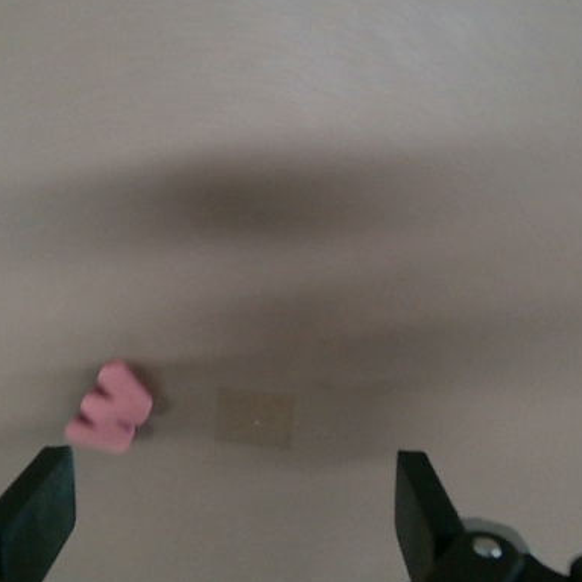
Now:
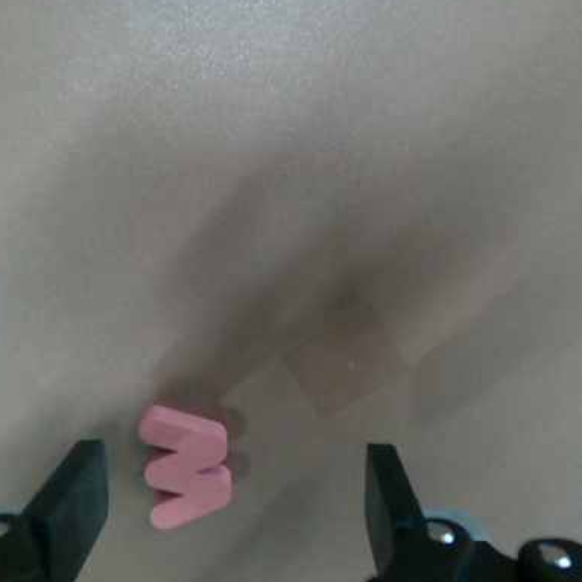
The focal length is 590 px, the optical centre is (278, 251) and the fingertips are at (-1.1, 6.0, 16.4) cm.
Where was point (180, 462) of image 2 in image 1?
[110, 407]
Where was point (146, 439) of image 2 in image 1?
[99, 380]
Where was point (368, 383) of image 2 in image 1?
[259, 439]
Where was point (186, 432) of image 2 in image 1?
[127, 391]
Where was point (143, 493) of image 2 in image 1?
[71, 406]
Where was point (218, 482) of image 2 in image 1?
[123, 435]
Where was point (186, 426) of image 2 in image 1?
[130, 387]
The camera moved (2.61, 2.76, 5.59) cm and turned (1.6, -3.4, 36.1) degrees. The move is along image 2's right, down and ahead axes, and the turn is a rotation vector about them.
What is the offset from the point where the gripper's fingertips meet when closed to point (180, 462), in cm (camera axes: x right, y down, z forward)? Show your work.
Match in image 1: (110, 407)
Lens distortion: small
With the camera's turn undone = (110, 407) rotated by (-1.6, 3.4, -36.1) degrees = (272, 481)
Parallax in x = 272 - 180 = 92 px
Pixels from centre = 272 - 278 = -6 px
Depth = (focal length × move right - pixels from centre × move ahead) / parallax = (590 × 2.61 - (-6) × 5.59) / 92 = (1539.9 - (-33.54)) / 92 = 1573.44 / 92 = 17.1 cm
Right of the camera = (x - centre x) × depth / focal length = (180 - 278) × 17.1 / 590 = -2.8 cm
Down from the camera = (y - centre y) × depth / focal length = (462 - 251) × 17.1 / 590 = 6.1 cm
Offset = (right, down, depth) - fingertips = (-2.8, 6.1, 17.1) - (-1.1, 6.0, 16.4) = (-1.7, 0.1, 0.7) cm
Between the fingers? maybe
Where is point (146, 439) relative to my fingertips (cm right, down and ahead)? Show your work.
Match in image 1: (99, 380)
Lens distortion: small
With the camera's turn undone = (99, 380) rotated by (-1.6, 3.4, -36.1) degrees = (247, 465)
Parallax in x = 247 - 146 = 101 px
Pixels from centre = 247 - 278 = -31 px
Depth = (focal length × move right - pixels from centre × move ahead) / parallax = (590 × 2.61 - (-31) × 5.59) / 101 = (1539.9 - (-173.29)) / 101 = 1713.19 / 101 = 17.0 cm
Right of the camera = (x - centre x) × depth / focal length = (146 - 278) × 17.0 / 590 = -3.8 cm
Down from the camera = (y - centre y) × depth / focal length = (439 - 251) × 17.0 / 590 = 5.4 cm
Offset = (right, down, depth) - fingertips = (-3.8, 5.4, 17.0) - (-1.1, 6.0, 16.4) = (-2.7, -0.6, 0.6) cm
Between the fingers? maybe
